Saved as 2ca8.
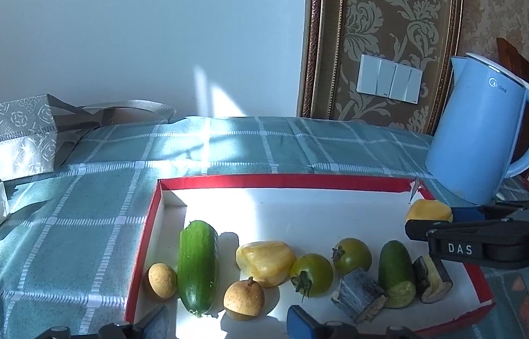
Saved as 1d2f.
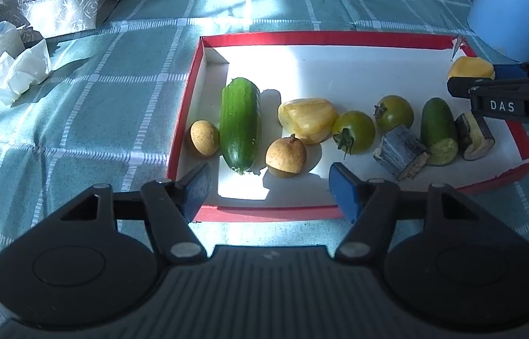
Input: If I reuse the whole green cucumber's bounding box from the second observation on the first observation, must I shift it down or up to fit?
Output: Down
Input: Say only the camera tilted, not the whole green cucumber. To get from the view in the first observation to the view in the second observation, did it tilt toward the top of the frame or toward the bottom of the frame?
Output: Toward the bottom of the frame
